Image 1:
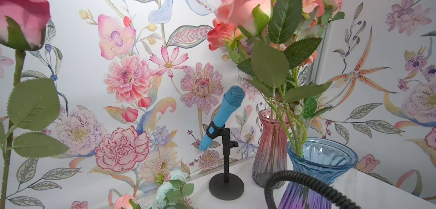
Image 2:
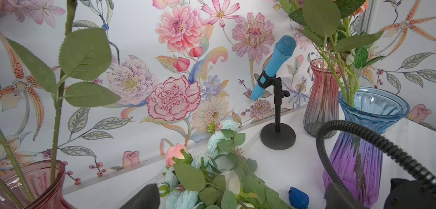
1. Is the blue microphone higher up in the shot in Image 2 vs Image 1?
Yes
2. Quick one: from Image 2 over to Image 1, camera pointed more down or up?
Up
